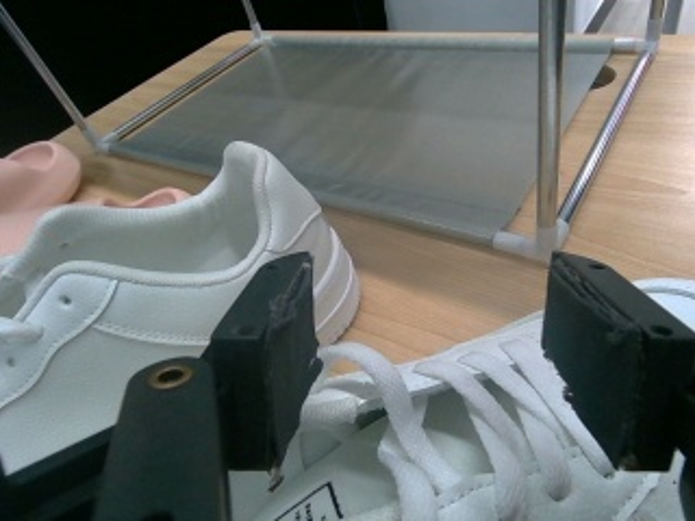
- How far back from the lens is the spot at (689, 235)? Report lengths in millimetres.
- Depth: 238 millimetres.
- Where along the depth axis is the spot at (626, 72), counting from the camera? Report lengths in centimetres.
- Estimated at 36.1 centimetres.
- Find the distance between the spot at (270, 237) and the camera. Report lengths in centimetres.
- Approximately 21.1 centimetres.
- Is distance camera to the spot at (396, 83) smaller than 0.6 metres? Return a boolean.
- true
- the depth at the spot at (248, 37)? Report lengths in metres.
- 0.664 metres, roughly.
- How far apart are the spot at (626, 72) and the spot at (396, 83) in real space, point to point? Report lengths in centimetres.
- That's roughly 20.0 centimetres.
